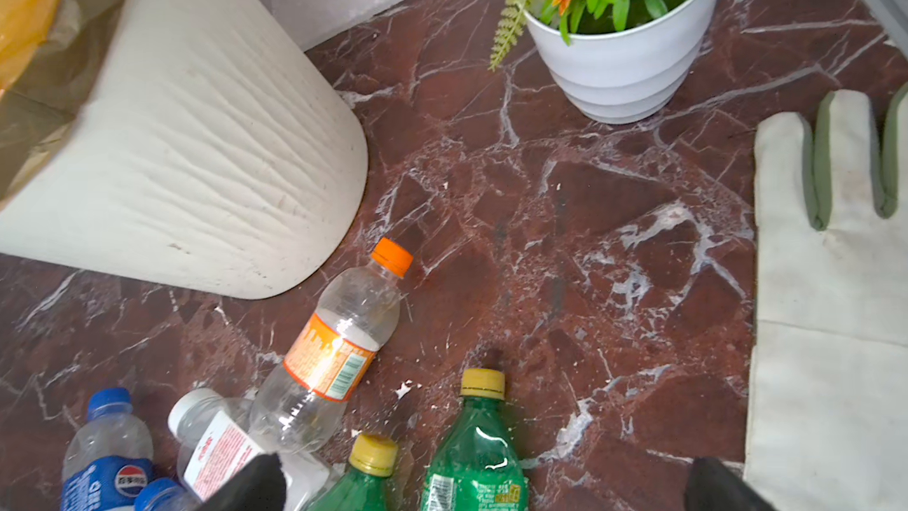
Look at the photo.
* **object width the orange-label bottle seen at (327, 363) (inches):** 2.1
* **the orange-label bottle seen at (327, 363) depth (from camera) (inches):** 12.1
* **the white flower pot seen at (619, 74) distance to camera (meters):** 0.270
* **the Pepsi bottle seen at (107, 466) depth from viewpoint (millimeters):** 356
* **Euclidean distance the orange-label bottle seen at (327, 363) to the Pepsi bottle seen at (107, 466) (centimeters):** 22.7
